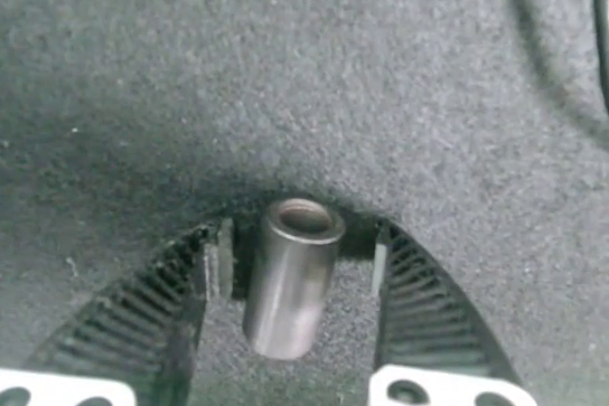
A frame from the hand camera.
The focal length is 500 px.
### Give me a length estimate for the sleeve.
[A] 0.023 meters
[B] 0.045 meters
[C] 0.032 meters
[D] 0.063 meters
B

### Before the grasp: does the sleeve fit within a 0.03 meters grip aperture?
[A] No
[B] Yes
B

